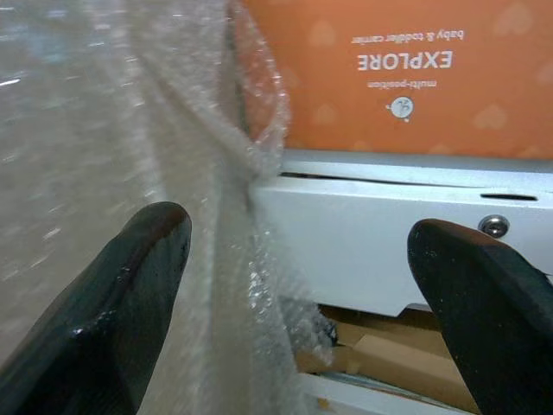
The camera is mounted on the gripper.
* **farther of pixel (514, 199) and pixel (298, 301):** Pixel (298, 301)
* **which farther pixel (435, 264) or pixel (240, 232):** Pixel (240, 232)
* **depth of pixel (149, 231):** 3 inches
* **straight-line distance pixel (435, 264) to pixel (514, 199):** 9 inches
